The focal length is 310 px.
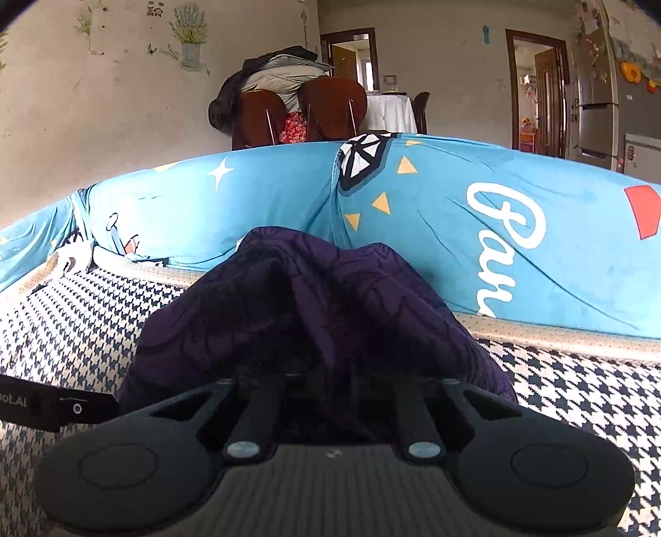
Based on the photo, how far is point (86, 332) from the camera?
1.061ft

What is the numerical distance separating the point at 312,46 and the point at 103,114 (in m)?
2.303

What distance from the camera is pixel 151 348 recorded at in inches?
5.18

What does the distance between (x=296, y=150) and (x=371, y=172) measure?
10.3cm

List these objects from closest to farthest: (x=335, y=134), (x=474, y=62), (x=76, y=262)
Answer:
1. (x=76, y=262)
2. (x=335, y=134)
3. (x=474, y=62)

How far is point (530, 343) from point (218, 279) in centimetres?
26.4

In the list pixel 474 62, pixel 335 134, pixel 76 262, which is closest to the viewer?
pixel 76 262

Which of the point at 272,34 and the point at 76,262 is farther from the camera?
the point at 272,34

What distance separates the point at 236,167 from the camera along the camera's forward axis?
375mm

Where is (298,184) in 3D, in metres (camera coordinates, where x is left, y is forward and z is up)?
(0.039, 0.337, 0.118)

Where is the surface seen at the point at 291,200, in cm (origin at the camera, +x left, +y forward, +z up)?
(4.8, 34.4, 9.9)

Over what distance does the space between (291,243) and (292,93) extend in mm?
1538

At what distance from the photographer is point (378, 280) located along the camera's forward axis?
0.152 metres

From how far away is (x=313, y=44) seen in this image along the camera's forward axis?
2325mm

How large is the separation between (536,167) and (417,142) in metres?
0.128

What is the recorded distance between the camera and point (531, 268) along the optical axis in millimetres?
253

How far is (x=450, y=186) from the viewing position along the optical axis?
0.891 ft

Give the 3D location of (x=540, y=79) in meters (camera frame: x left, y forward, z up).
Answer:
(-2.907, 2.815, 2.905)

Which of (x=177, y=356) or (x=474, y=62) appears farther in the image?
(x=474, y=62)

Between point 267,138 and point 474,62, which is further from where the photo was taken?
point 474,62

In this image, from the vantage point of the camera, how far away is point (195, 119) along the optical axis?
1352 millimetres

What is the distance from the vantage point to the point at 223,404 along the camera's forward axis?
73mm

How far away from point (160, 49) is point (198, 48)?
288mm
